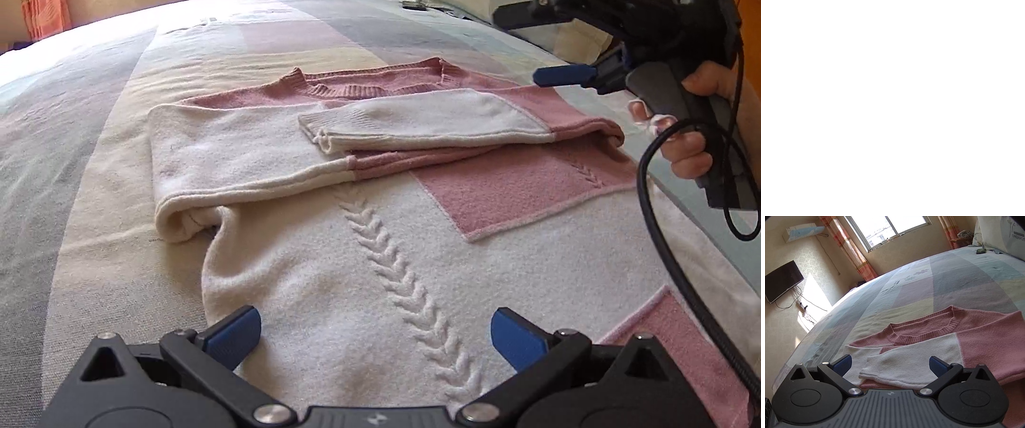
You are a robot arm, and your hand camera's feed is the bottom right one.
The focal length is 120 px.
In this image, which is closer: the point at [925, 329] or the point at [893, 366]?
point at [893, 366]
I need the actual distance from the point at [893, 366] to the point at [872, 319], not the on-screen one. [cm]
28.2
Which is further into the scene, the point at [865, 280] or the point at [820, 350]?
point at [865, 280]
